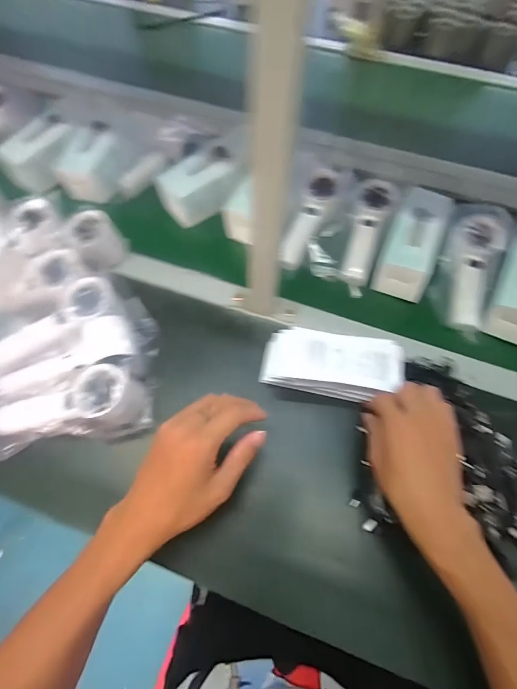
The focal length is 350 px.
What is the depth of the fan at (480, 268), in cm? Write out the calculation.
Edge pixels: (489, 205), (449, 326)
True span ~ 17.5 cm
Apparent span = sqrt((489 - 449)**2 + (326 - 205)**2) = 127 px
Depth = focal length * true span / apparent span = 350 * 17.5 / 127 = 48.2 cm
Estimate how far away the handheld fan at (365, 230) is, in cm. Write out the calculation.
Edge pixels: (391, 182), (349, 293)
True span ~ 16.9 cm
Apparent span = sqrt((391 - 349)**2 + (293 - 182)**2) = 119 px
Depth = focal length * true span / apparent span = 350 * 16.9 / 119 = 49.7 cm
